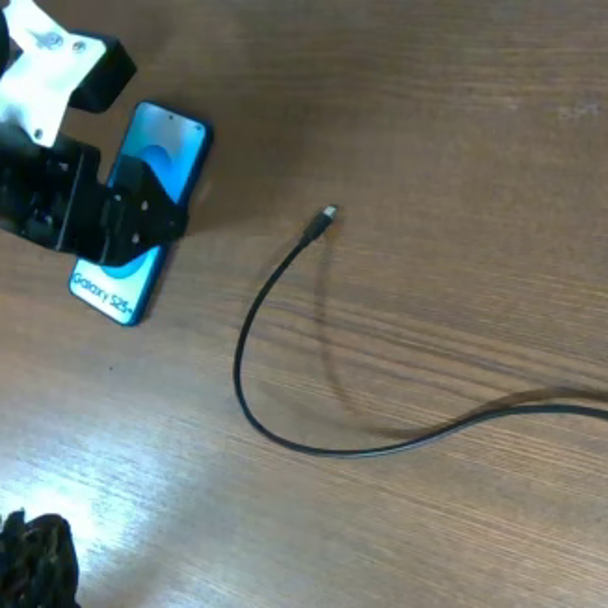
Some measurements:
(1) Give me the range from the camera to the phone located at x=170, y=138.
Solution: 43.8 cm.
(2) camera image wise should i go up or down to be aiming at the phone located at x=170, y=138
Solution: Up.
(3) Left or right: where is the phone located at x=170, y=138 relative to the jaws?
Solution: Left.
